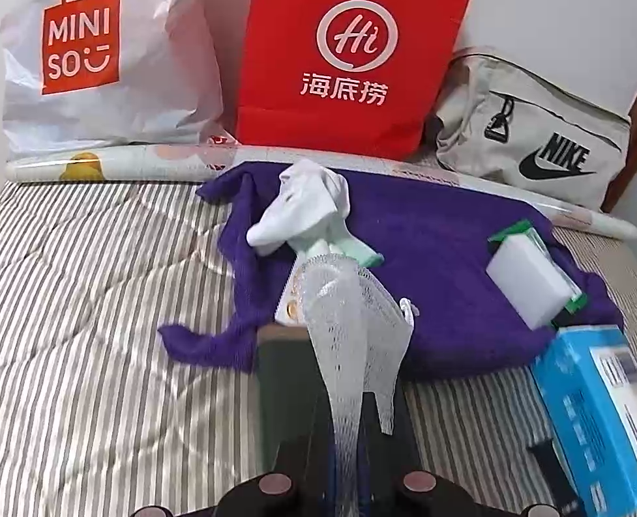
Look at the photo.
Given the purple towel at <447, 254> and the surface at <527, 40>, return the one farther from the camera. surface at <527, 40>
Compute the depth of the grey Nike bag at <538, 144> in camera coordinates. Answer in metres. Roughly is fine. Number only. 0.46
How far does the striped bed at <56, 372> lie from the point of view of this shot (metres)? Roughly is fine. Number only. 0.23
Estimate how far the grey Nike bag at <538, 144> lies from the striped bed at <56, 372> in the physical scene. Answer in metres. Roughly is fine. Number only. 0.57
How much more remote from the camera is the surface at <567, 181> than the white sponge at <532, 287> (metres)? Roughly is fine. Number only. 0.15
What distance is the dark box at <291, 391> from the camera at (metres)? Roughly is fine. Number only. 0.19
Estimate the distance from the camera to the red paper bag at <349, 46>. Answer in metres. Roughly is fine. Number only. 0.39
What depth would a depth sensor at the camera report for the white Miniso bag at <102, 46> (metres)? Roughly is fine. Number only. 0.29
